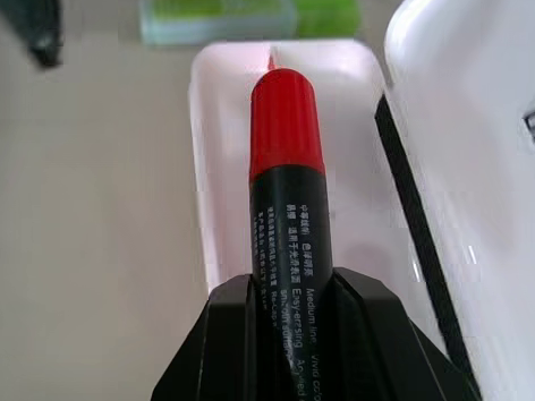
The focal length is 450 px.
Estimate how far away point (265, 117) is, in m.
0.109
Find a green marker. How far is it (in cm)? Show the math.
Pixel: (304, 13)
Edge pixels: (141, 20), (358, 10)
Span in pixels = sqrt((358 - 141)^2 + (20 - 10)^2) = 217 px
Real span: about 11.4 cm
Distance = focal length * real span / span in pixels = 450 * 11.4 / 217 = 23.6 cm
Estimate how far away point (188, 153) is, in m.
0.202
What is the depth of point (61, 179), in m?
0.191
